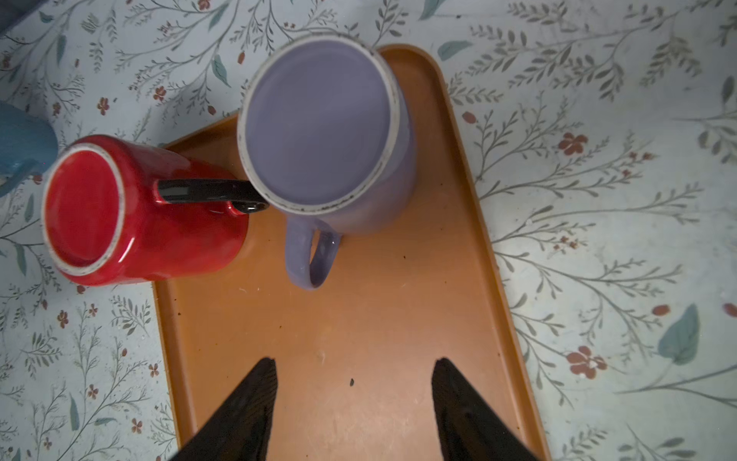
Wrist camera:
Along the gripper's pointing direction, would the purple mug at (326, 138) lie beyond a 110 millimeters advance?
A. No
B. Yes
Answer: A. No
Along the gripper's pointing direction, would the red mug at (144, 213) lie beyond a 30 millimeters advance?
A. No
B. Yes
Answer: B. Yes
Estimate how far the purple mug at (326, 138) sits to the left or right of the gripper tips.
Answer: Left: 1.1 centimeters
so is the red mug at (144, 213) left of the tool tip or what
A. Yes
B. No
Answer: A. Yes
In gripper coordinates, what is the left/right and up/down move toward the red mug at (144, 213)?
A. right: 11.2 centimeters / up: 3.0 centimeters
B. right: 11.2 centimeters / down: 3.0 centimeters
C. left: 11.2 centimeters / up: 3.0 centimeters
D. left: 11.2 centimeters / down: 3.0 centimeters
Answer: C. left: 11.2 centimeters / up: 3.0 centimeters
